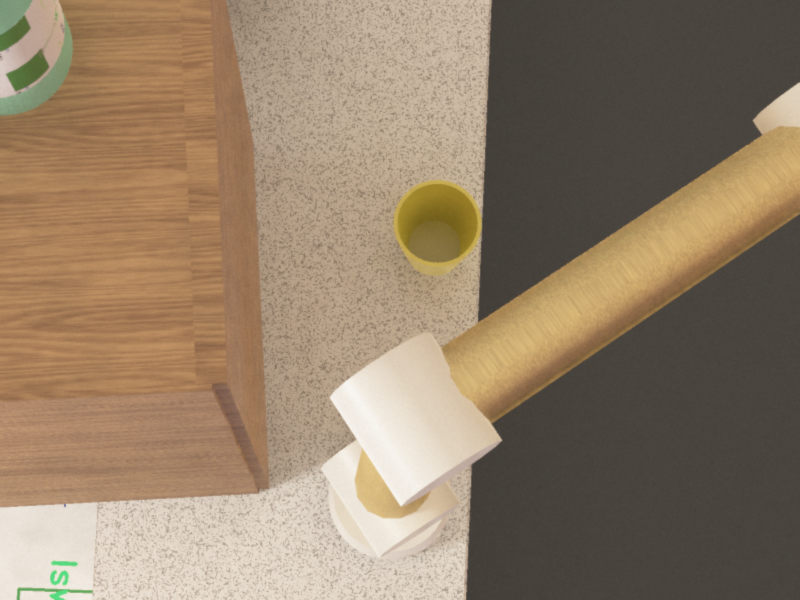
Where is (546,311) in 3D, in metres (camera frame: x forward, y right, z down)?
(1.593, 0.090, 0.007)

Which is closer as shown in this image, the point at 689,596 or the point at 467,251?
the point at 467,251

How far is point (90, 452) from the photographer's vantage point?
5.527 ft

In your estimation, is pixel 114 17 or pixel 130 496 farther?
pixel 130 496

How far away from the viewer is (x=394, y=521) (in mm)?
1894

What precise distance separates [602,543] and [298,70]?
817mm

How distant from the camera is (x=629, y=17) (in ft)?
9.219

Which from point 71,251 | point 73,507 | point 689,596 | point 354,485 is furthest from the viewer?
point 689,596

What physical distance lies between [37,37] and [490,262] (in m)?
1.452

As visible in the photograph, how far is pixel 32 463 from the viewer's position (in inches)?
68.13

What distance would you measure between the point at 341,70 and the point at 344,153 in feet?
0.226

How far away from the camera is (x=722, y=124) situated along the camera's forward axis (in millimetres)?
2792

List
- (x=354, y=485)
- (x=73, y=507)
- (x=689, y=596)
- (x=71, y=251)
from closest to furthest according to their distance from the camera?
(x=71, y=251) < (x=354, y=485) < (x=73, y=507) < (x=689, y=596)

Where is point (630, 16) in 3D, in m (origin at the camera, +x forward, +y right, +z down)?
(2.810, 0.250, -0.308)

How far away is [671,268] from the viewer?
162.6 centimetres

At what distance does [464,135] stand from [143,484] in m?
0.402

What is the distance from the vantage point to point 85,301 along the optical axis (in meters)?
1.425

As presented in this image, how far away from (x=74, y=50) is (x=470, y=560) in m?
1.354

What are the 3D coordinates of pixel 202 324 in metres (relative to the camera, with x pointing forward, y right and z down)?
(1.423, -0.109, 0.013)

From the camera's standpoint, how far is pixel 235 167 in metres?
1.689

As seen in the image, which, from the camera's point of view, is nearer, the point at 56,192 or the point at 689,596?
the point at 56,192

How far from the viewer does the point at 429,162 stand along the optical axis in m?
2.083

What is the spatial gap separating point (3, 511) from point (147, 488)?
0.152 metres
